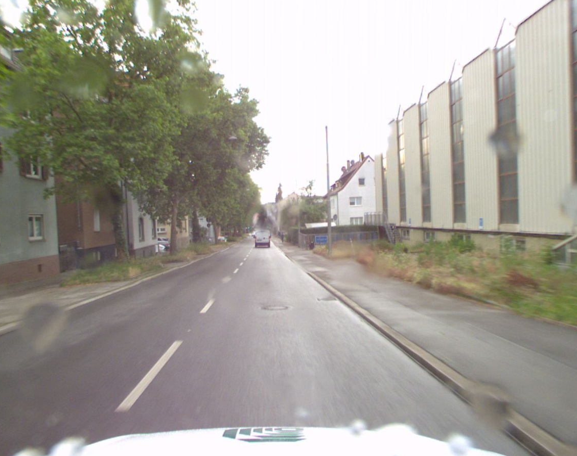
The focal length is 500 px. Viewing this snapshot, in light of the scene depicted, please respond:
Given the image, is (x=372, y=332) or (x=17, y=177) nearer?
(x=372, y=332)

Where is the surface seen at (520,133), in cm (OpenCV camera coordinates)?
(1015, -411, 2279)

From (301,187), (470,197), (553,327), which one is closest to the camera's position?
(553,327)

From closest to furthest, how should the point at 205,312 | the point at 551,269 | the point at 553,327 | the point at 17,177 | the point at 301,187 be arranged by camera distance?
the point at 553,327
the point at 205,312
the point at 551,269
the point at 17,177
the point at 301,187

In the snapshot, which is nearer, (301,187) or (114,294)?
(114,294)

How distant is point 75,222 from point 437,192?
77.3 ft

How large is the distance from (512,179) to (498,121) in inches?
123

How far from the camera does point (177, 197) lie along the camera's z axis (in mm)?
36063

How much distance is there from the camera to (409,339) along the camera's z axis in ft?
23.2

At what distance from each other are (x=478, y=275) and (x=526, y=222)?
449 inches

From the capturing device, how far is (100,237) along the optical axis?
34.1 metres

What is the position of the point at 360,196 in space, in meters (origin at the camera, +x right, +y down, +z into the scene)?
(9.92, -4.36, 71.26)

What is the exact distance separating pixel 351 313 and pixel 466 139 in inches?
857

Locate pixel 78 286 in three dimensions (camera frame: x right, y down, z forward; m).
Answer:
(-7.76, 2.11, 17.69)

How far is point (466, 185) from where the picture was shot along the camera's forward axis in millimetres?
28579

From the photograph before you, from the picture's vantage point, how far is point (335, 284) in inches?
597

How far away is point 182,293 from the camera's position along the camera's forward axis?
14.4m

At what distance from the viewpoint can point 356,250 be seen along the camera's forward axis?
28.5 metres

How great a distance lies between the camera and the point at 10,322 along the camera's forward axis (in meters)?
8.90

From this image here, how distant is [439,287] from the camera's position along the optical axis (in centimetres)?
1215

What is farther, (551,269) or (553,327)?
(551,269)

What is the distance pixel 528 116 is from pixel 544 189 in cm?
333

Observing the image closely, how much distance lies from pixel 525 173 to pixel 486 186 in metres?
3.82
